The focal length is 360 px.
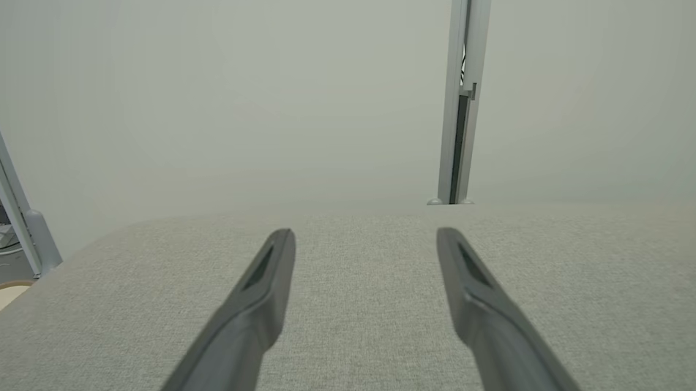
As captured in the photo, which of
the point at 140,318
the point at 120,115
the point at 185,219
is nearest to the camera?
the point at 140,318

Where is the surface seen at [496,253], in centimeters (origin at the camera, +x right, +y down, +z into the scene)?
(15.5, 6.1, 36.1)

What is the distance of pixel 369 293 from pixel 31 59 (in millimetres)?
860

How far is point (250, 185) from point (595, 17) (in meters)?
0.805

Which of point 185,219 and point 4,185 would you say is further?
point 4,185

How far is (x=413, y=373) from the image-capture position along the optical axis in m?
0.235

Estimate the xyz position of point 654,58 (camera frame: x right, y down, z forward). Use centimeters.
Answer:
(63.8, -28.8, 69.9)

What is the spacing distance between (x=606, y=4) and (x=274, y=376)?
2.829 feet

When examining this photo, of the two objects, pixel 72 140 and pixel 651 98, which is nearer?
pixel 651 98

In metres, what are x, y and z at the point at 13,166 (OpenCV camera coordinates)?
(-0.754, -0.066, 0.834)

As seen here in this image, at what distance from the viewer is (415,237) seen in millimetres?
409

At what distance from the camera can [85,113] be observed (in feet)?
2.585

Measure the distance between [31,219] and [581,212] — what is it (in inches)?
45.31

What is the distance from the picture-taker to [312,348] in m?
0.260

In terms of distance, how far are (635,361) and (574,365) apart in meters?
0.046

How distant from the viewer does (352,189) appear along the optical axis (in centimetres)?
84.9

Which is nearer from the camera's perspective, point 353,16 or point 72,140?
point 353,16

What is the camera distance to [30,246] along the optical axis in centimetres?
93.3

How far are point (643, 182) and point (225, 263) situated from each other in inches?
37.23

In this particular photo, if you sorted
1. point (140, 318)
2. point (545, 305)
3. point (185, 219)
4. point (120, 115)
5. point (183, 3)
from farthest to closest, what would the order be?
point (120, 115) > point (183, 3) > point (185, 219) > point (140, 318) > point (545, 305)

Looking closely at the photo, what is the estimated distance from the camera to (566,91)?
0.736 metres

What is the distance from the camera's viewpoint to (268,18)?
716mm

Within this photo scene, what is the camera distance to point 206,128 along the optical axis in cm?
79.9
